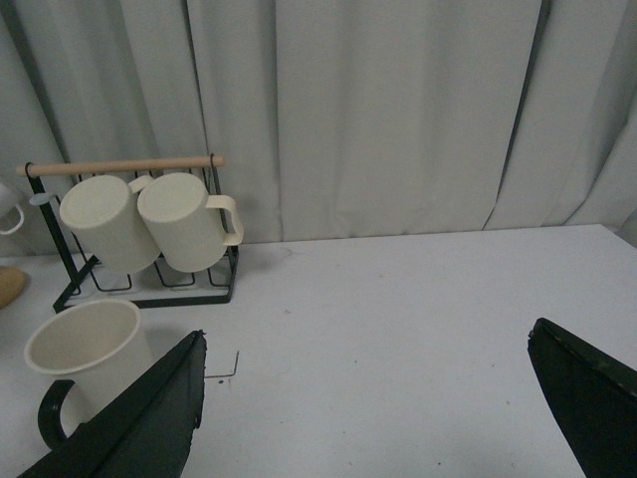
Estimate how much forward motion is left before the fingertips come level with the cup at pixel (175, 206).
0.310 m.
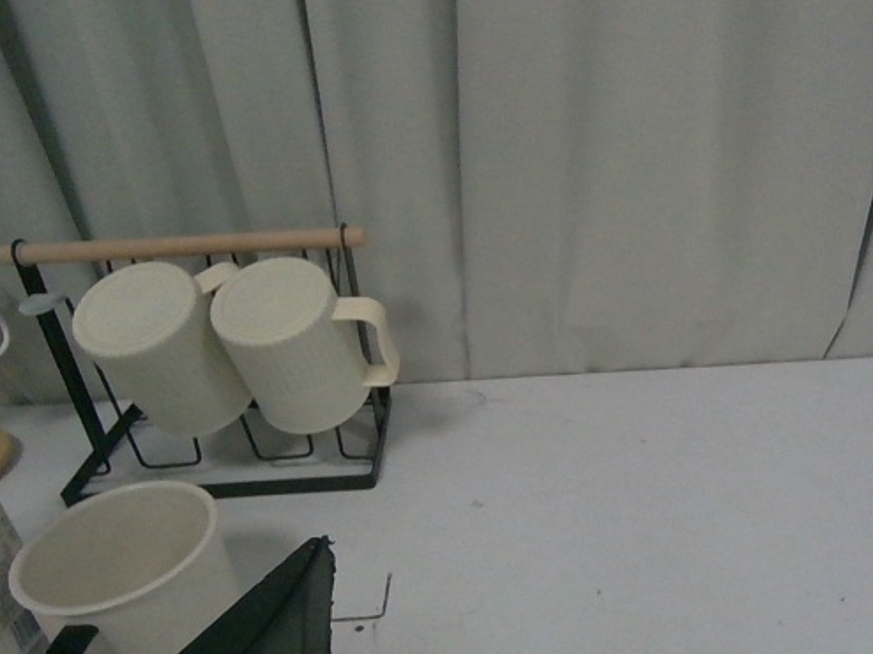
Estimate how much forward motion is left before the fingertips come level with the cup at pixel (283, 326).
0.305 m.
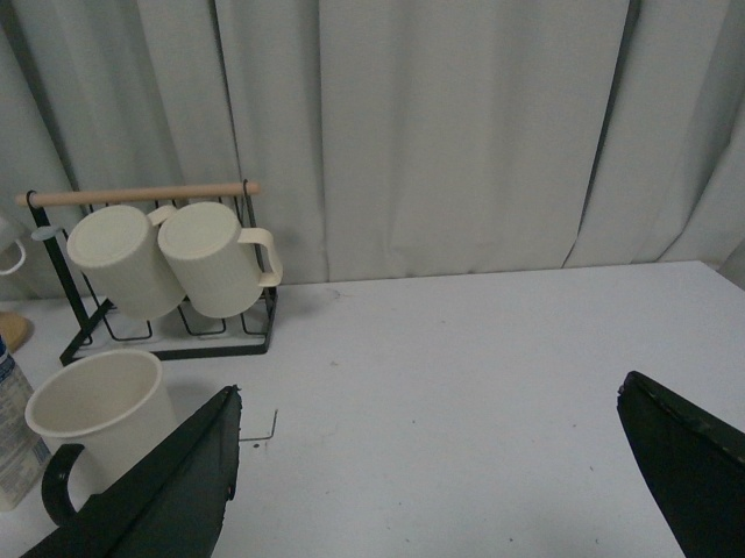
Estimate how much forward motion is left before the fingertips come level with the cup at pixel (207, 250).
0.302 m.
